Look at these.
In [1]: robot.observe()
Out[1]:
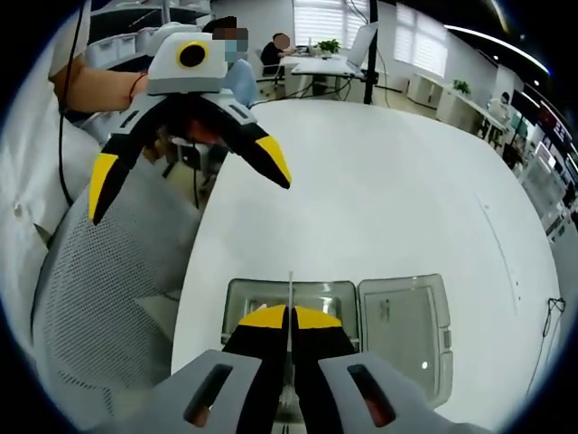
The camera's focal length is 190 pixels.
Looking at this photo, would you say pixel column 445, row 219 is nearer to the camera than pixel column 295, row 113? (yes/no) yes
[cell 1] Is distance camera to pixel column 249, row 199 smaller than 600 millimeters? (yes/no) yes
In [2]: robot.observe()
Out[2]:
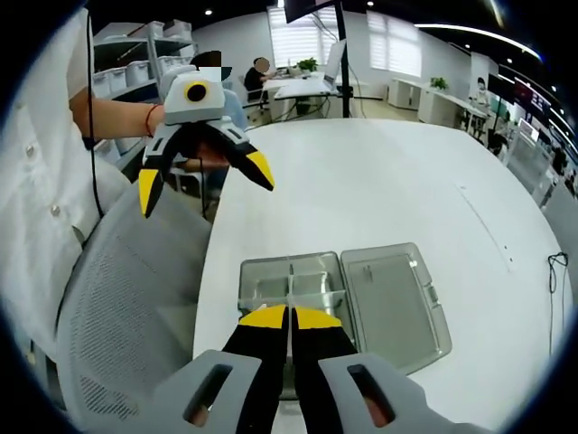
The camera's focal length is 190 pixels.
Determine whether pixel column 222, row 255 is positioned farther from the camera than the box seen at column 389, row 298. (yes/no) yes
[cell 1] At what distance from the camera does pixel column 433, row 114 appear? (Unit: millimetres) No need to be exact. ~2628 millimeters
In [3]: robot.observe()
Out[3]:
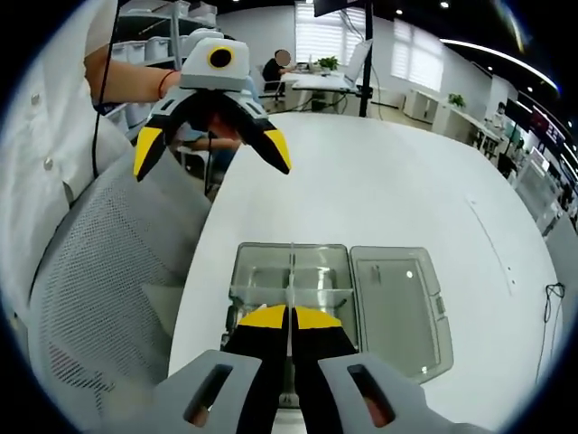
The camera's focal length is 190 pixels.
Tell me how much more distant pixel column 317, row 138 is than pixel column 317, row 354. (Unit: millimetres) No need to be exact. ~418 millimeters
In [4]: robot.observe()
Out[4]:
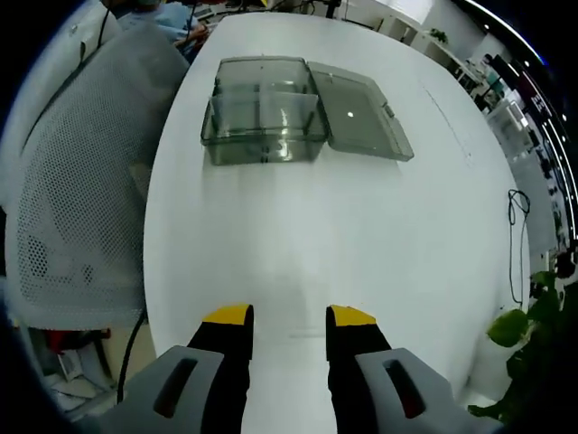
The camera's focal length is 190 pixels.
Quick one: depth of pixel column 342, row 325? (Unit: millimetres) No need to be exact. ~78 millimeters
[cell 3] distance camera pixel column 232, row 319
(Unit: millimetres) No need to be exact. ~150 millimeters
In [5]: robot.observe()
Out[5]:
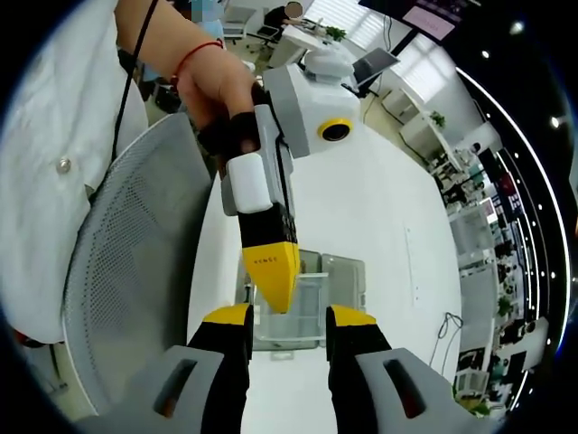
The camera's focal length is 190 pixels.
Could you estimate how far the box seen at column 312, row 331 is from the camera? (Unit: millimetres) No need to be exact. ~270 millimeters
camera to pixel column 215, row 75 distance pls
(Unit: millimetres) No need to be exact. ~102 millimeters
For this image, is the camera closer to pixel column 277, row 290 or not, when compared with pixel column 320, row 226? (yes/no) yes
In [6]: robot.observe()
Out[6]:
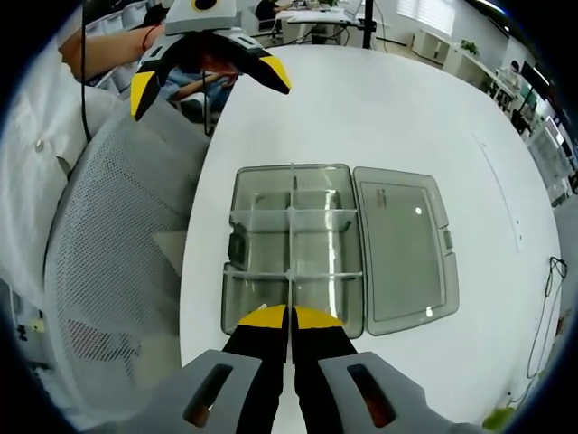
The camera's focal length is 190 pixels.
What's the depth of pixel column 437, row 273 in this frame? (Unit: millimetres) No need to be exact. ~152 millimeters
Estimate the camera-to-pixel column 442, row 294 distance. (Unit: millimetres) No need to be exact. ~142 millimeters
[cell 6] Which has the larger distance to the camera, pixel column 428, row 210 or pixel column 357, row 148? pixel column 357, row 148
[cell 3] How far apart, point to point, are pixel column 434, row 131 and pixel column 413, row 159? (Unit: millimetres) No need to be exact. ~3591 millimeters
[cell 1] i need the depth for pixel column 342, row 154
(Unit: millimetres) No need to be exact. ~351 millimeters
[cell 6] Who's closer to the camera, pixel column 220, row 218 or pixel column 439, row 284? pixel column 439, row 284
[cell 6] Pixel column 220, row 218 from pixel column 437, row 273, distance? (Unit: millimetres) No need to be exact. ~255 millimeters
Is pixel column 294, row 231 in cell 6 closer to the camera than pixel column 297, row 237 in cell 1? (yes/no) yes
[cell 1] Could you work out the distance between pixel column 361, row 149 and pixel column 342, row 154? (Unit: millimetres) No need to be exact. ~57 millimeters
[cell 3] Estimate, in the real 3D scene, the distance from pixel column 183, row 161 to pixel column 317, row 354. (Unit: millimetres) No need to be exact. ~1221 millimeters
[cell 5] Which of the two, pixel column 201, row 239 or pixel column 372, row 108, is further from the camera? pixel column 372, row 108
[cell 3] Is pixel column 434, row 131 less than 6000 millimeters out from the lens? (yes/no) yes
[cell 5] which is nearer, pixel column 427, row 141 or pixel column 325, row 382 pixel column 325, row 382
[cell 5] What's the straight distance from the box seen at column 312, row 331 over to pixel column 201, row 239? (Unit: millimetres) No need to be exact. ~230 millimeters
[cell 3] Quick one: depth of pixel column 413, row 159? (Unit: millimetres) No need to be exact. ~422 millimeters
